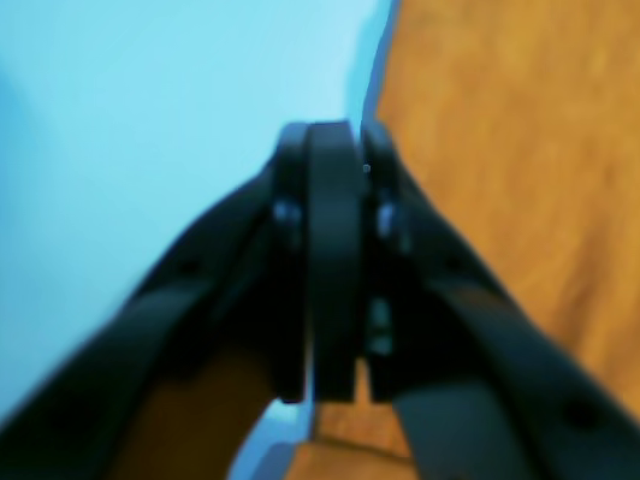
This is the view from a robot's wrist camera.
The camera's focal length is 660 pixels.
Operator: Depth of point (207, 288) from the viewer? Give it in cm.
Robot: about 8.2 cm
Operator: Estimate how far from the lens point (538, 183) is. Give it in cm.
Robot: about 21.9 cm
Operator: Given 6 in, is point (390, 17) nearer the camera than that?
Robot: no
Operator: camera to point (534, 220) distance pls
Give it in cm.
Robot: about 21.8 cm
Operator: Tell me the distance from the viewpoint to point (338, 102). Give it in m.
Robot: about 0.219 m
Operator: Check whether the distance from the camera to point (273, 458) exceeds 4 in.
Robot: yes
